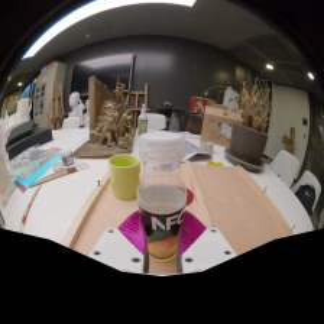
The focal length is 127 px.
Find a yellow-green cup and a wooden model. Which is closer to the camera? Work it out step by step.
Yellow-green cup: at (126, 175), depth: about 27.3 cm
Wooden model: at (112, 116), depth: about 52.7 cm
Compare the depths: 27.3 < 52.7
Answer: yellow-green cup
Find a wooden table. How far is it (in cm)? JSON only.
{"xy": [239, 202], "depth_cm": 31.6}
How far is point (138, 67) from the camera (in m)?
1.971
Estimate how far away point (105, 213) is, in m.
0.252
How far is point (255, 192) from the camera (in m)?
0.361
